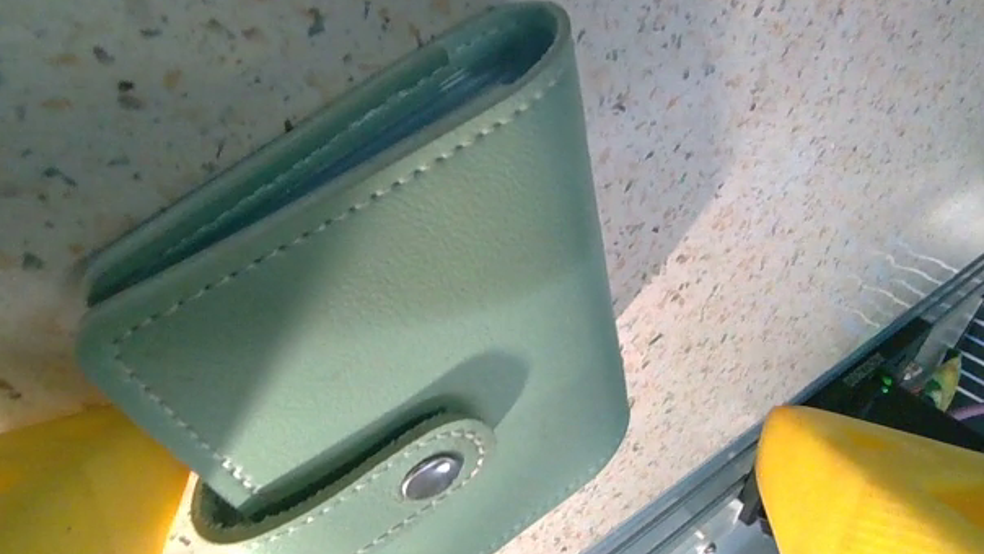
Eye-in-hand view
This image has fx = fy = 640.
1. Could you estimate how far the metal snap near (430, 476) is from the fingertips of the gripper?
approx. 1.2 cm
